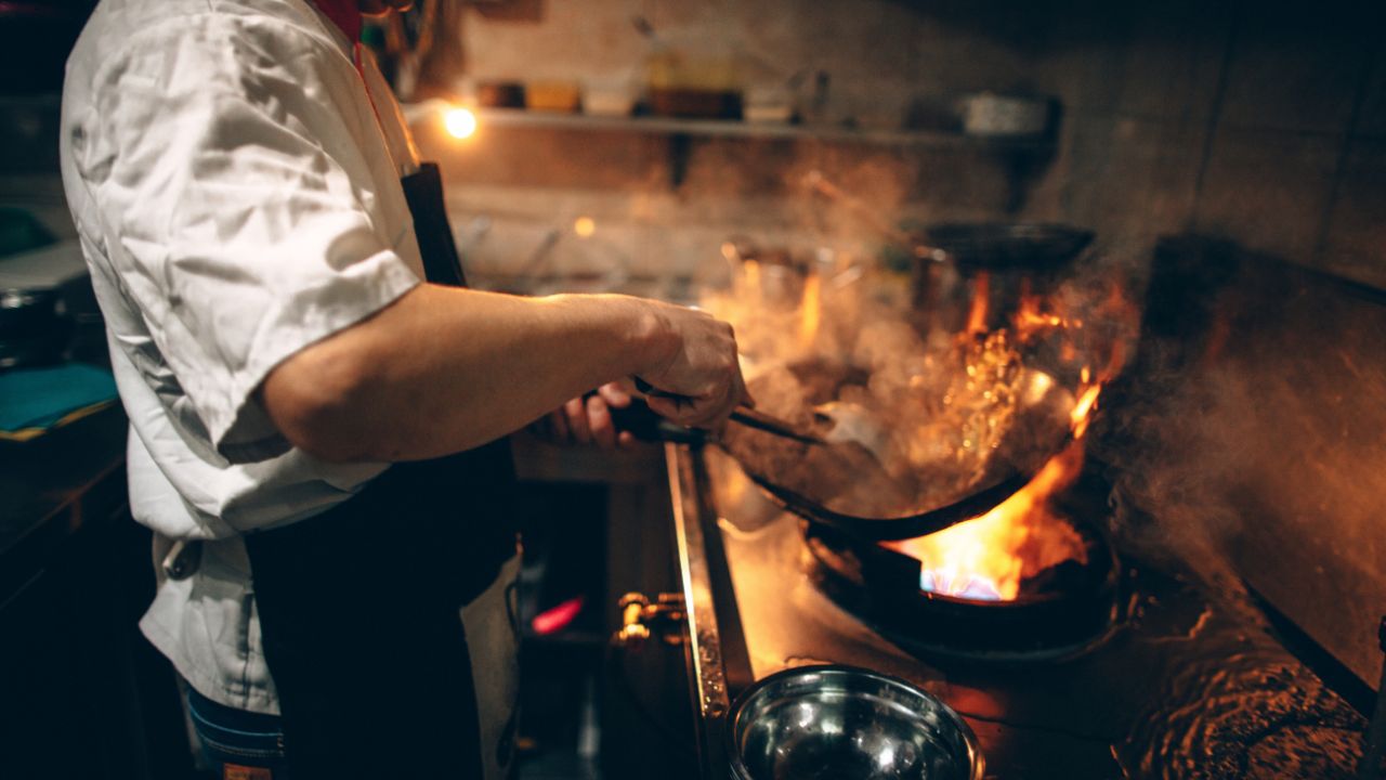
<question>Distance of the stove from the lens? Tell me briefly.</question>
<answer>38.0 inches, roughly.</answer>
